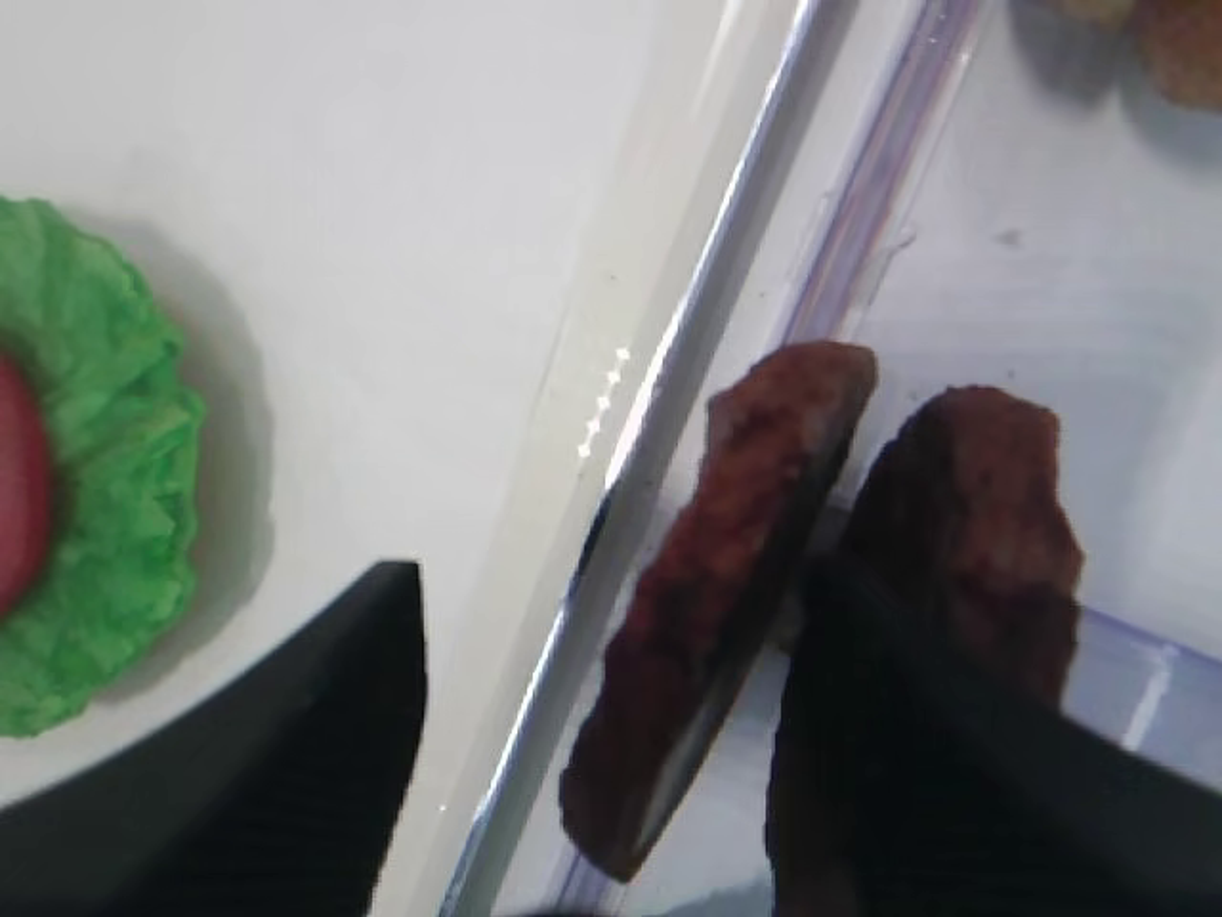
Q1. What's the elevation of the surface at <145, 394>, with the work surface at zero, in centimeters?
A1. Around 2.3 centimetres.

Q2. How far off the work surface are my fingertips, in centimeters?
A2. Around 8.4 centimetres.

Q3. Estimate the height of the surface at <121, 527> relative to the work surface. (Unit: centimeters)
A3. Around 2.1 centimetres.

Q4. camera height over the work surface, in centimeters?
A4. Around 20.4 centimetres.

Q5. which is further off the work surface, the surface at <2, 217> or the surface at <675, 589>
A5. The surface at <675, 589>.

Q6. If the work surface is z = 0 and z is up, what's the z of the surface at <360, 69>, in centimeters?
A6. Around 0.0 centimetres.

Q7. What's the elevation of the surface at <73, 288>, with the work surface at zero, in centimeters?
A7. Around 2.1 centimetres.

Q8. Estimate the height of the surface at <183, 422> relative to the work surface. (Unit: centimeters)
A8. Around 2.2 centimetres.

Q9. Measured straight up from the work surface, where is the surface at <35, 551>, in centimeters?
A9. Around 2.6 centimetres.

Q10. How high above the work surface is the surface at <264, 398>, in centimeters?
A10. Around 0.0 centimetres.

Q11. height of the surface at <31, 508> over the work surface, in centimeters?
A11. Around 2.8 centimetres.

